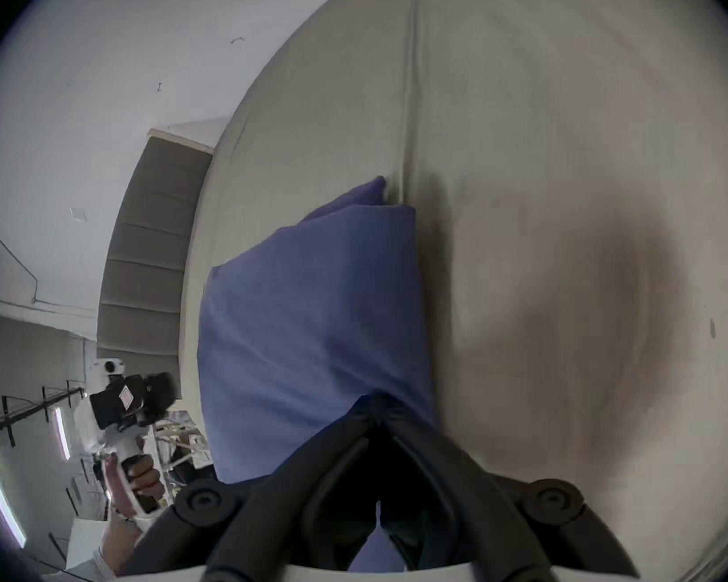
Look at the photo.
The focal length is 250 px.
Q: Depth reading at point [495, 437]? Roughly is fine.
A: 0.07 m
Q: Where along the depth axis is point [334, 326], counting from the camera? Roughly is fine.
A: 0.10 m
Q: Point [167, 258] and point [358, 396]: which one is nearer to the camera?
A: Point [358, 396]
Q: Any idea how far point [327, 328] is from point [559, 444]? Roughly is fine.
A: 0.10 m
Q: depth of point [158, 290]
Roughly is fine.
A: 0.76 m
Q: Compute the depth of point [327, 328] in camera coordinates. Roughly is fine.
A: 0.10 m
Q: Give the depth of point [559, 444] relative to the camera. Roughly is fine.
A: 0.06 m
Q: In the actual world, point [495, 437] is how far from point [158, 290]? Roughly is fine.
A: 1.08 m
